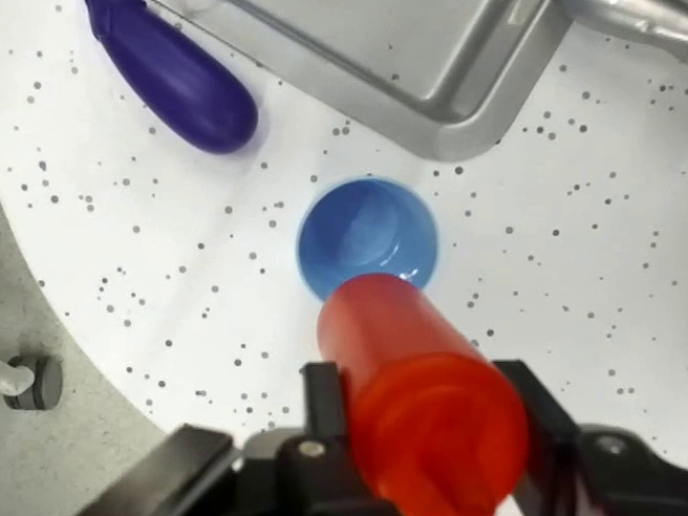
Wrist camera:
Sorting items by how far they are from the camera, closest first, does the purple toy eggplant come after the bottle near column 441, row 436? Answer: yes
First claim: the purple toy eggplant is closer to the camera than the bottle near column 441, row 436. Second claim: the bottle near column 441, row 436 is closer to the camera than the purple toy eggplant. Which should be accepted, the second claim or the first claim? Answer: the second claim
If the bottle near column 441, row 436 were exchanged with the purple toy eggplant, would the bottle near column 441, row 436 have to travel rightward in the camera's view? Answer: no
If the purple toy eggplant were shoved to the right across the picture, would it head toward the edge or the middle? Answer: the middle
